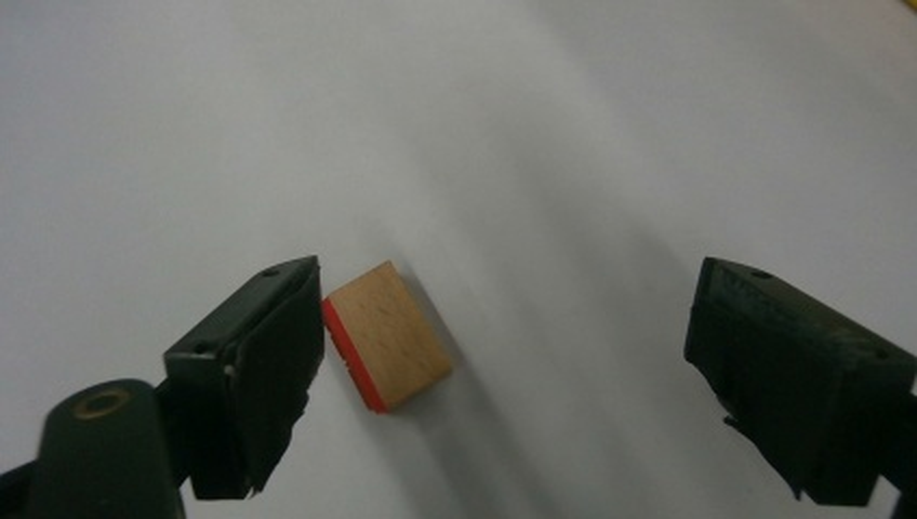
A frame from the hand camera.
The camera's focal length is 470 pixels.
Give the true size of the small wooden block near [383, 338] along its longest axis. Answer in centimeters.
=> 4 centimeters
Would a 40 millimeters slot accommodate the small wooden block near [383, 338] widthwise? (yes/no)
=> Yes
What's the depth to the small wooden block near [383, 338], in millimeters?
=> 127 millimeters
